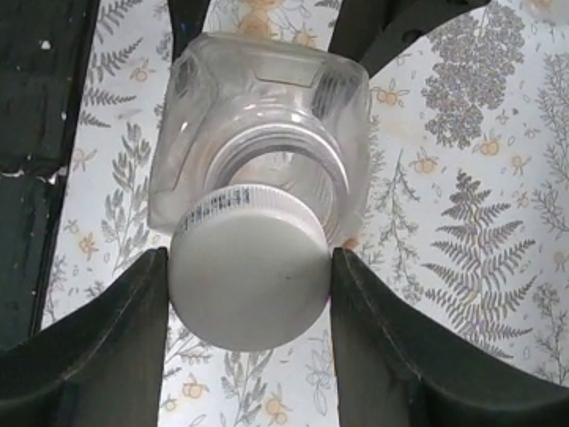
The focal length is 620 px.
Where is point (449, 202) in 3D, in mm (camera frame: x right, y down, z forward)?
(132, -9, 501)

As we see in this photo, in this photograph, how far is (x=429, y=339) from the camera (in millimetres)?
93

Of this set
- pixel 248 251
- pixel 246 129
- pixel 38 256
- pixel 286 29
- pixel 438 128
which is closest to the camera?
pixel 248 251

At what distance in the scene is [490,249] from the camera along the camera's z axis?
0.510 metres

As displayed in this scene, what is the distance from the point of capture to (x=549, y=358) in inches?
20.59

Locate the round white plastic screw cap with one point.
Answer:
[246, 268]

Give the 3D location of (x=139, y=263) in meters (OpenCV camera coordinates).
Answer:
(-0.031, 0.011, 0.132)

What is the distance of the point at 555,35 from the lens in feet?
1.719

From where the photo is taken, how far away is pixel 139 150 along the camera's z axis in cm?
44.2

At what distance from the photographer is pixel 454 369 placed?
0.264 feet

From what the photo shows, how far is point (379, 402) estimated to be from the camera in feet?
0.302

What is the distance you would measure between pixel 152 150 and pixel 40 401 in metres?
0.395

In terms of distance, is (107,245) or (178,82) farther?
(107,245)

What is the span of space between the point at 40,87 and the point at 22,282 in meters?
0.139

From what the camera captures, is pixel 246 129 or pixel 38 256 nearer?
pixel 246 129

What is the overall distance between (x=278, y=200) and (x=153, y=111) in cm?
31.6

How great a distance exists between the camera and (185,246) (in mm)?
148

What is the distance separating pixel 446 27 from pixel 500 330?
24.9 cm
